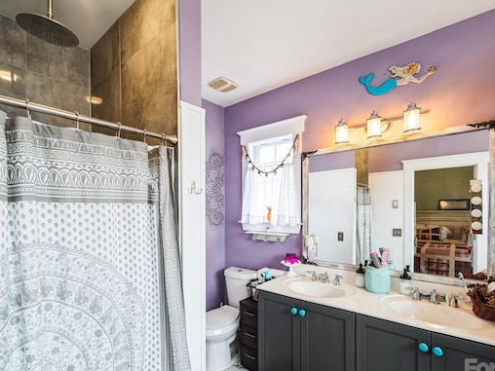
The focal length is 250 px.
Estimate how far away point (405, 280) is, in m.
1.777
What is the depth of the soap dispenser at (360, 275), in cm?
195.3
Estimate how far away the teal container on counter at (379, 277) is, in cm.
180.0
